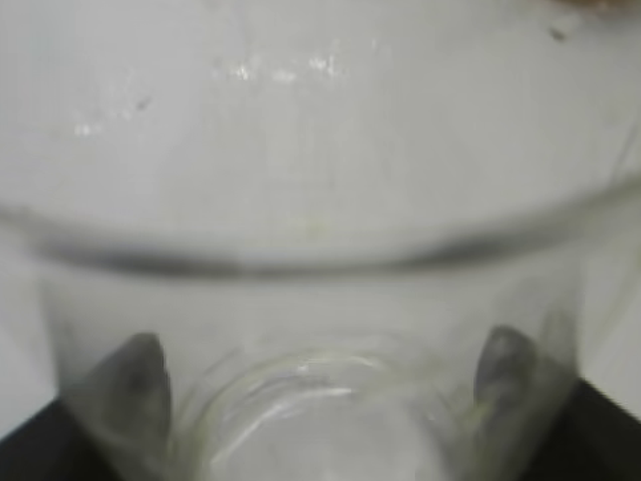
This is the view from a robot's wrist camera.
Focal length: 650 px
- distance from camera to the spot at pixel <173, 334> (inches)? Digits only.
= 5.6
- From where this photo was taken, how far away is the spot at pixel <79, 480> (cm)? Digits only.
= 7.7
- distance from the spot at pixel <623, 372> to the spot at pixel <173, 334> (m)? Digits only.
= 0.098
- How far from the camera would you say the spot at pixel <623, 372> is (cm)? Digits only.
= 14.1
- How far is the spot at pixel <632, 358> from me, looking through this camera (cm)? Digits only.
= 14.3
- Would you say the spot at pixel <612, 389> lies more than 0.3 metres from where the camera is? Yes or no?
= no
